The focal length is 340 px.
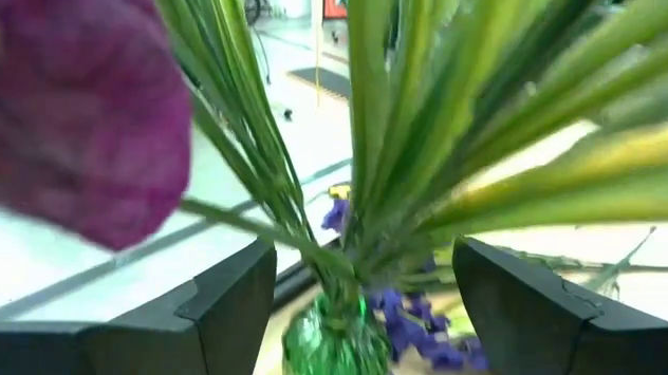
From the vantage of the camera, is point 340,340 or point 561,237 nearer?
point 340,340

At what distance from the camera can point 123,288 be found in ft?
4.264

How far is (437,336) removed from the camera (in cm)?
22.5

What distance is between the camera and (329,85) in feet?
10.306

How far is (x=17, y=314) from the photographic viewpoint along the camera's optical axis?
1.170 meters

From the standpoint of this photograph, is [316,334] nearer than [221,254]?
Yes

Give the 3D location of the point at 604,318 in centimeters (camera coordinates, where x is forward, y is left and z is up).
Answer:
(5.8, -4.6, -2.2)

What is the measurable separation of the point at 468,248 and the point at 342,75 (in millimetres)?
3494

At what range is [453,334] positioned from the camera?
23.4 cm

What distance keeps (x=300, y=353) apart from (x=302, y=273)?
9.4cm

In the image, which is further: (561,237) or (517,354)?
(561,237)

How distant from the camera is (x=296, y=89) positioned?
3.014 m

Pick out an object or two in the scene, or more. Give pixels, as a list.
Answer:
- green stems (406, 155)

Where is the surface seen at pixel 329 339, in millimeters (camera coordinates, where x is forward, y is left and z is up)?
(177, 2, -79)

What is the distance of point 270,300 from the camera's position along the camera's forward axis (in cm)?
9.7

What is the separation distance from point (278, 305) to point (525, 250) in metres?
0.227

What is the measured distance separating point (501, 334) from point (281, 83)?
10.528 feet

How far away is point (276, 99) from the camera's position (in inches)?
109.94
